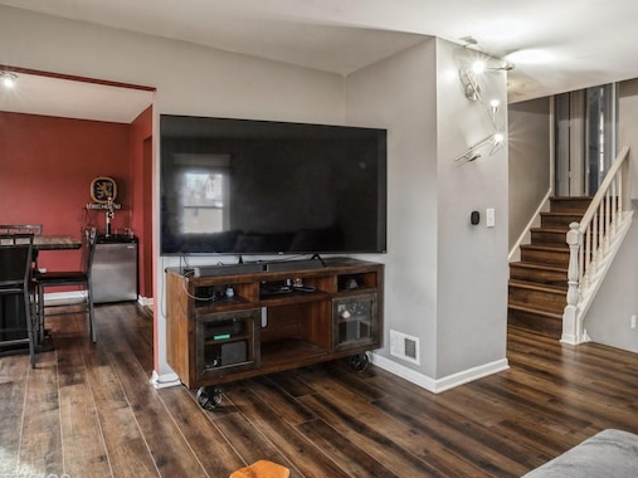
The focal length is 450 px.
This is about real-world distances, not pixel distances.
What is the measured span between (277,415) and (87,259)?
2.52m

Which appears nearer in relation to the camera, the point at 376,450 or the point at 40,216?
the point at 376,450

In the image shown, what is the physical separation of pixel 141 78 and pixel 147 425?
86.4 inches

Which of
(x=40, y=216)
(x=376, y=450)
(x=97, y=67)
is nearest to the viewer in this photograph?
(x=376, y=450)

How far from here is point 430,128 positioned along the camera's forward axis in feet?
10.1

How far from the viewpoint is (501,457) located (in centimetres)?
229

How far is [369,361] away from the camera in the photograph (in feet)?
12.0

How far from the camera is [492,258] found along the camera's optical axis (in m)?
3.46

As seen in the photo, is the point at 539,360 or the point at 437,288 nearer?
the point at 437,288

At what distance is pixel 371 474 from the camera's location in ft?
6.89

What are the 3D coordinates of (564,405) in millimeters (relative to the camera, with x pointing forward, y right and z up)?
(2920, 1553, -1060)

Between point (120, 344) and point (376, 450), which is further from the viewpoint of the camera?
point (120, 344)

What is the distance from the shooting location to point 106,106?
5249 mm

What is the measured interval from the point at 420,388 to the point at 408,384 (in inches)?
3.8

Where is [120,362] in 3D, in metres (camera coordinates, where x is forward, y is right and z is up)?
(3.50, -1.60, -1.00)

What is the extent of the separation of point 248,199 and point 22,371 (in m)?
2.17

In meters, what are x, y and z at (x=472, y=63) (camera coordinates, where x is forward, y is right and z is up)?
(3.23, 1.08, 1.25)

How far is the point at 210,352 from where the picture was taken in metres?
2.74

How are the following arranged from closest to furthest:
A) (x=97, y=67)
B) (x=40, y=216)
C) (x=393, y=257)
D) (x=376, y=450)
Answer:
(x=376, y=450) < (x=97, y=67) < (x=393, y=257) < (x=40, y=216)

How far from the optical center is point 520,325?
4.83m

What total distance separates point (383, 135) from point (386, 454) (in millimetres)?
2192

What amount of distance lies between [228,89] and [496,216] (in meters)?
2.22

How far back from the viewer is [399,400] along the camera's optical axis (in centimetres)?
294
